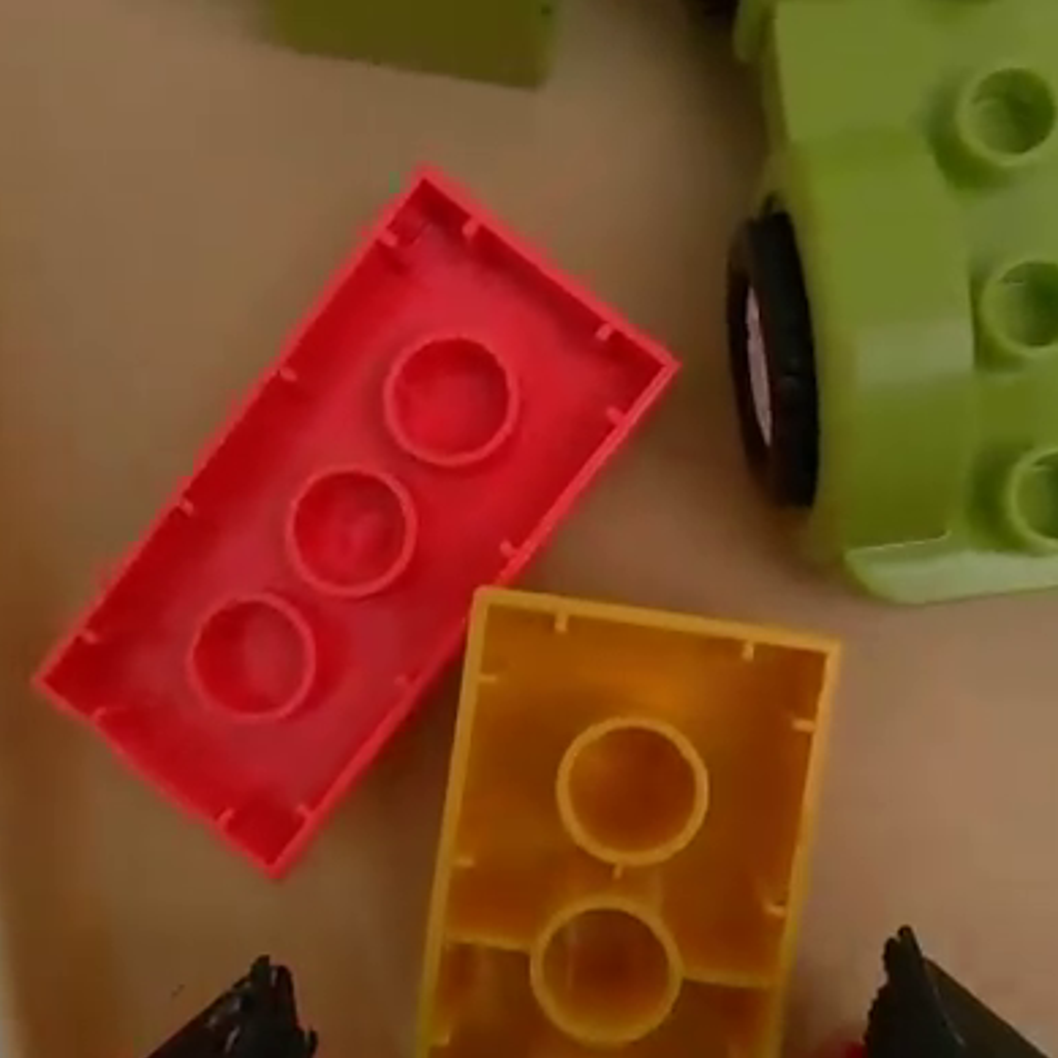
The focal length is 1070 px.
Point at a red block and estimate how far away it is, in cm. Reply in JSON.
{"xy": [452, 395], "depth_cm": 10.4}
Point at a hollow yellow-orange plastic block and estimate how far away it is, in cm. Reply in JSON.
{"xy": [635, 765], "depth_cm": 9.5}
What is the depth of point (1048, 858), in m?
0.113
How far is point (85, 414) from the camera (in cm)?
11.7
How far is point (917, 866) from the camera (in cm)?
11.4
